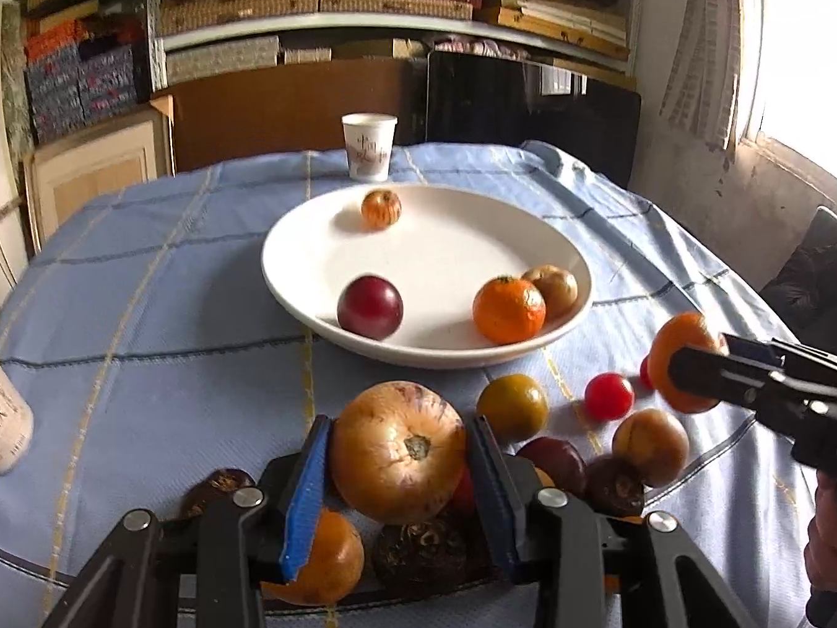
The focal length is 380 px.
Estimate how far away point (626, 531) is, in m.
0.067
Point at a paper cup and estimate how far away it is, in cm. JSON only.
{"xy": [368, 134], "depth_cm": 43.6}
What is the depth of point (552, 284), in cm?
24.4
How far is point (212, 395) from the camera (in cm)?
21.1
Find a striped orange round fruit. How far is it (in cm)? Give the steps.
Pixel: (509, 308)
Opposite edges: (472, 310), (545, 310)
Span in the image = 545 - 472 = 73 px
Real span ≈ 4.6 cm
Distance = focal length * real span / span in the image = 380 * 4.6 / 73 = 23.9 cm
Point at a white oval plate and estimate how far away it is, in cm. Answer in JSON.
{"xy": [451, 241], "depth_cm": 35.2}
